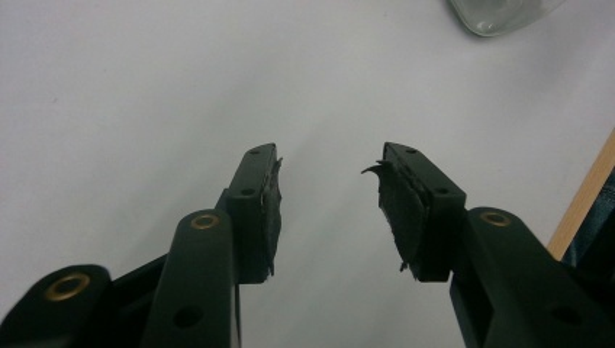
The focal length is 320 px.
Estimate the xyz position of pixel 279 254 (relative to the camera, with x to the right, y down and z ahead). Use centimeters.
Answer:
(-1.5, 4.3, 16.7)

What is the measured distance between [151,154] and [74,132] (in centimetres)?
4.2

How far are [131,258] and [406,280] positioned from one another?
0.145 metres

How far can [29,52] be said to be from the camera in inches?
6.69

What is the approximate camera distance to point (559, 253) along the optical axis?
18.6cm

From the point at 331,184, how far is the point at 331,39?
0.090 meters

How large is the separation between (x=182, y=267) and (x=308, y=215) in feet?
0.375

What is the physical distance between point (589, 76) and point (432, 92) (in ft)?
0.372

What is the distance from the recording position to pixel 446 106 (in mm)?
194

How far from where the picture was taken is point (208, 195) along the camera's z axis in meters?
0.168

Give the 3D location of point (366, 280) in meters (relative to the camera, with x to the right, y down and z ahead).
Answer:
(0.031, 0.057, 0.169)

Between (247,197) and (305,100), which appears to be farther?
(305,100)

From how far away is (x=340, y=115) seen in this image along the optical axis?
0.606 ft

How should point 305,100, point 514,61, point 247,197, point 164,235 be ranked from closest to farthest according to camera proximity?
point 247,197
point 164,235
point 305,100
point 514,61

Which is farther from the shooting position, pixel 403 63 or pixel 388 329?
pixel 403 63

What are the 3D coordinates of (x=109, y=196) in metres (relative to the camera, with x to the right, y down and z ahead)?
(-0.103, 0.011, 0.162)

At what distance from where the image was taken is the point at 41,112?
0.165 meters

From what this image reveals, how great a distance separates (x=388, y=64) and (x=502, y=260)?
15.9cm

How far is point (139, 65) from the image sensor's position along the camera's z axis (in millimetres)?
176

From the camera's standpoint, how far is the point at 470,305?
0.071m

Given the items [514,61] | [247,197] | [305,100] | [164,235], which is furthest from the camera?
[514,61]

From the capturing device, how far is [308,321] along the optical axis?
0.532 feet

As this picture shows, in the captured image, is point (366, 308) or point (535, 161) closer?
point (366, 308)
